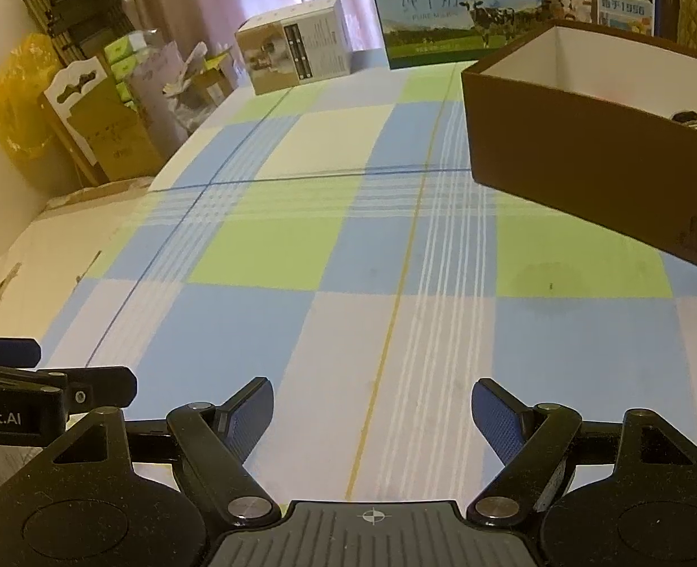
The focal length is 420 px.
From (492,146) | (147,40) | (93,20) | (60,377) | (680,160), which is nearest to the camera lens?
(60,377)

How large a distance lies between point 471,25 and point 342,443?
642 millimetres

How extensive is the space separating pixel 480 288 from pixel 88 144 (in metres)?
1.425

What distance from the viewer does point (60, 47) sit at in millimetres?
1257

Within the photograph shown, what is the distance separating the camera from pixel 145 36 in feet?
4.155

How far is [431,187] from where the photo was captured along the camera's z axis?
0.412m

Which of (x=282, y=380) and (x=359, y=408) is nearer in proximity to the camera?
(x=359, y=408)

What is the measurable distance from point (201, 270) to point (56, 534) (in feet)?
1.269

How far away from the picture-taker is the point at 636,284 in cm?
27.2

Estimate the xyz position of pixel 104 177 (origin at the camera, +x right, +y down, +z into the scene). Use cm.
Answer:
(-89.4, -38.3, 132.2)

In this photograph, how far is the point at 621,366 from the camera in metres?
0.234

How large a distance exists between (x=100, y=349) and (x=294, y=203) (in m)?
0.257

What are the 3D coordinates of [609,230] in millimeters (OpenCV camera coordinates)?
(225, -47, 315)

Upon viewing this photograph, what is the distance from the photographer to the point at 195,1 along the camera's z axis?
4.749 feet

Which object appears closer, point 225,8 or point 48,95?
point 48,95

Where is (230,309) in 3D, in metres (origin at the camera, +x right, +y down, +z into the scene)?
(-0.104, 0.023, 0.363)

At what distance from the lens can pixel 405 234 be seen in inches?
14.72

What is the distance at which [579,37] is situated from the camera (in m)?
0.403

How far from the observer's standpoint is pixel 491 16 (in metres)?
0.555

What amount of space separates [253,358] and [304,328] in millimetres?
46

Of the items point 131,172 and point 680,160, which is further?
point 131,172

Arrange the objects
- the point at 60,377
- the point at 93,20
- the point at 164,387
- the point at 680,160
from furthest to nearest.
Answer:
the point at 93,20 > the point at 164,387 > the point at 680,160 > the point at 60,377

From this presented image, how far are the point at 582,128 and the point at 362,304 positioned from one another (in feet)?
0.730
